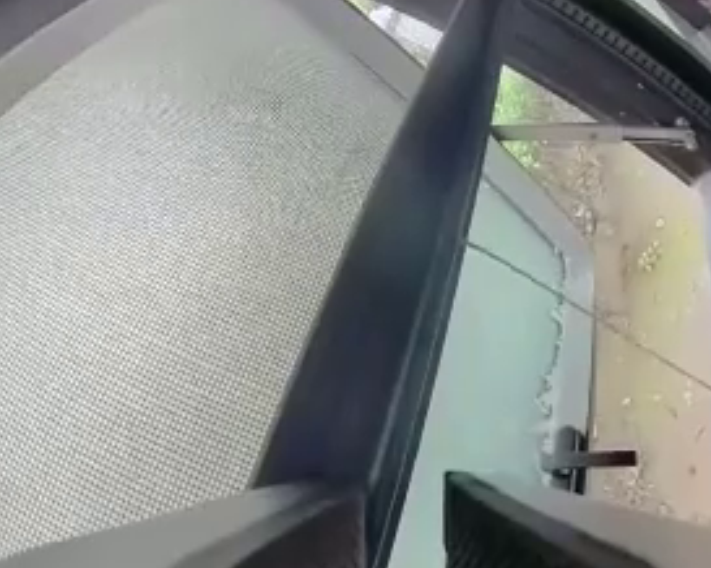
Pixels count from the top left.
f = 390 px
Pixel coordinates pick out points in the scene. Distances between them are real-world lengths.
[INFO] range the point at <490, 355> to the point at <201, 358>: 0.329 m.
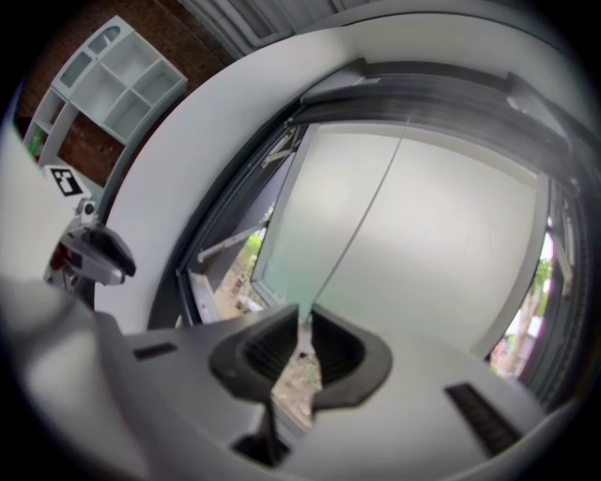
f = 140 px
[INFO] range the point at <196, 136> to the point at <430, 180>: 0.676 m.
